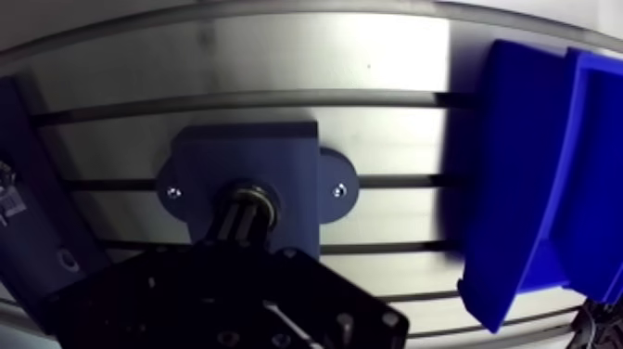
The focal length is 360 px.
Pixel column 112, row 170: how much farther than pixel column 372, row 17? Measure in cm. Just the number.
4.3

how far away is pixel column 184, row 89 from the camera in this shot
Measure in cm. Just the number.
18.0

Camera distance of pixel column 584, row 17? Measure in cm. Just the number.
14.9

Which one is farther, camera-wise: pixel column 121, row 237 or pixel column 561, row 332?
pixel column 561, row 332

From this vantage point, how far off is pixel column 27, row 252? Measure in cm. Just the number.
23.5

How far is pixel column 184, row 89 located from pixel column 121, row 237? Measure in cm. Just the number.
12.3

